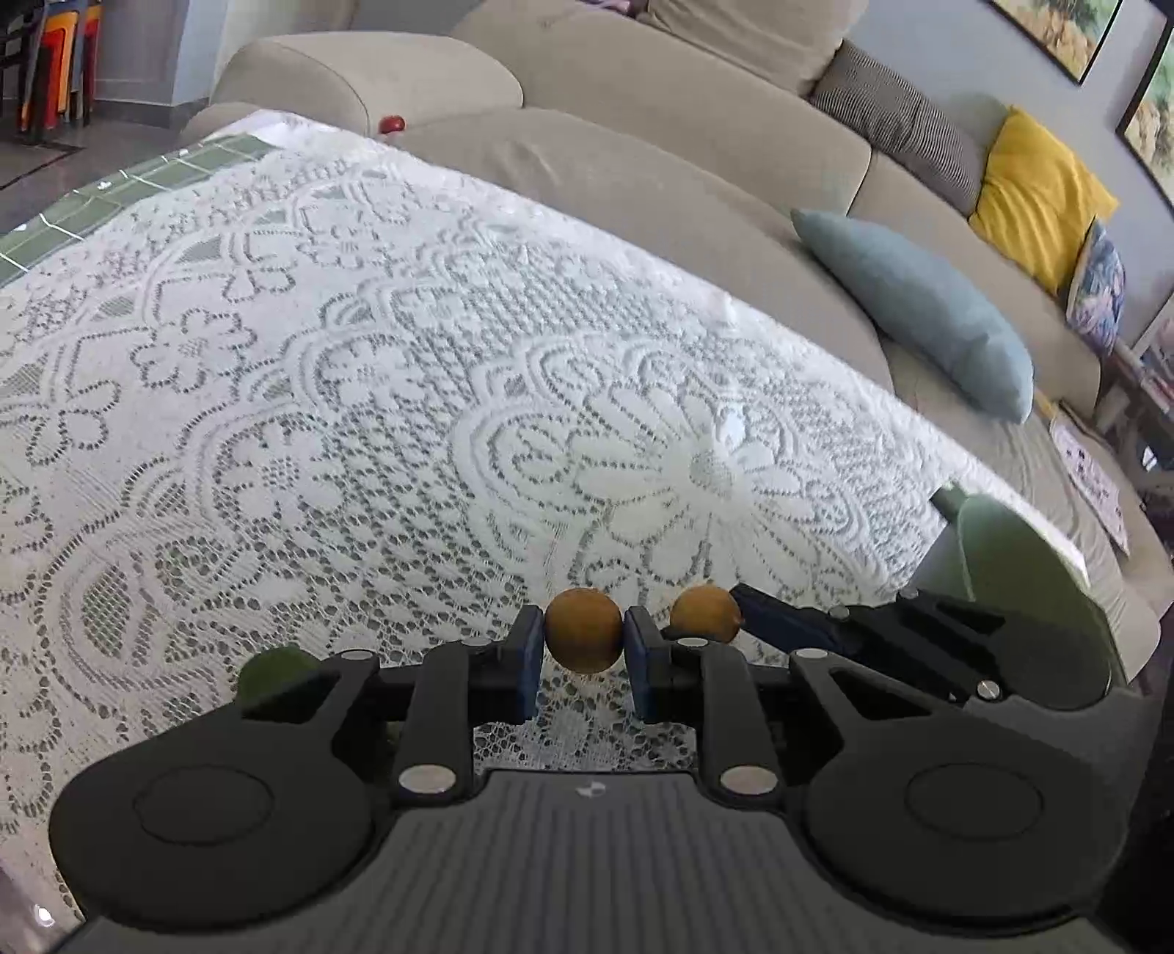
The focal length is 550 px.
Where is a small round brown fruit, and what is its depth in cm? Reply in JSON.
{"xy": [585, 627], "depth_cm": 14.5}
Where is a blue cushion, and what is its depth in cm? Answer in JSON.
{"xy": [919, 299], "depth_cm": 62.8}
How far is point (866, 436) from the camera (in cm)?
41.5
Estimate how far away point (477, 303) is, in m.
0.32
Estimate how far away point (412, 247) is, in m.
0.34
